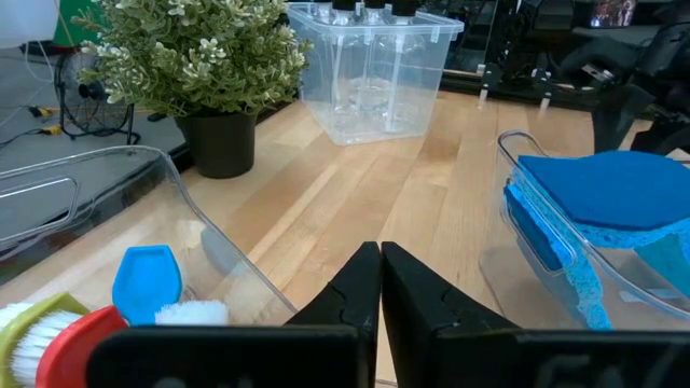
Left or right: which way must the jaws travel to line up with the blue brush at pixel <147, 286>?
left

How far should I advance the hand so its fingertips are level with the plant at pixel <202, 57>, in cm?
19.6 cm

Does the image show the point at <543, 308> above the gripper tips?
no

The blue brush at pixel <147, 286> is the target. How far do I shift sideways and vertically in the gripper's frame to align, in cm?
13.8 cm to the left / 7.2 cm down

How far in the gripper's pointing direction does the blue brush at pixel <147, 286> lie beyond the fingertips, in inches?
3.6 in

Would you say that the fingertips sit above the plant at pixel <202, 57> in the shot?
no

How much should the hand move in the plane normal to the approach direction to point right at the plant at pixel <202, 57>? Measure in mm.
125 mm to the left / 66 mm up

